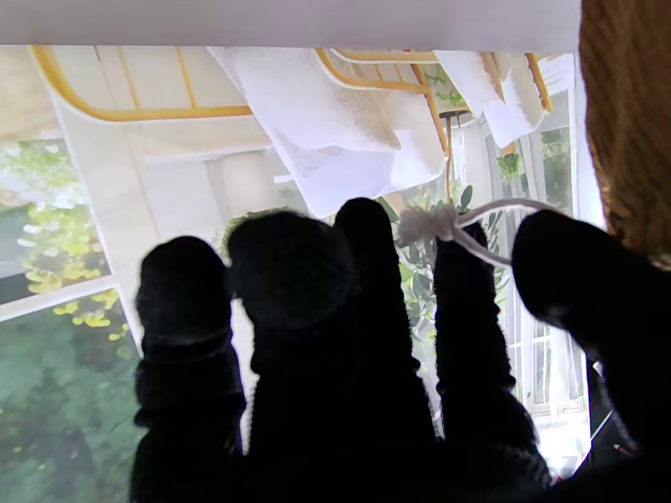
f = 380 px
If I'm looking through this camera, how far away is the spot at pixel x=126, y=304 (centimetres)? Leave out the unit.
38

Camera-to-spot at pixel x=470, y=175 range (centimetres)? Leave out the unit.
70

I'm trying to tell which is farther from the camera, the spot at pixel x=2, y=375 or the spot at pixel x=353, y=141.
spot at pixel x=353, y=141

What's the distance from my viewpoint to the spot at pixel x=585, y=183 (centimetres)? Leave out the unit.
100

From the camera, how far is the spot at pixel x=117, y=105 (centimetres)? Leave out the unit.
37

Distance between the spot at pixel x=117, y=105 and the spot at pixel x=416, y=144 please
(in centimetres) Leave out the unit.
40

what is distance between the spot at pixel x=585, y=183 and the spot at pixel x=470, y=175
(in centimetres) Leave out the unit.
53

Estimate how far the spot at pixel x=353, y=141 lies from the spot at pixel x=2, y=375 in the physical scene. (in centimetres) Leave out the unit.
43

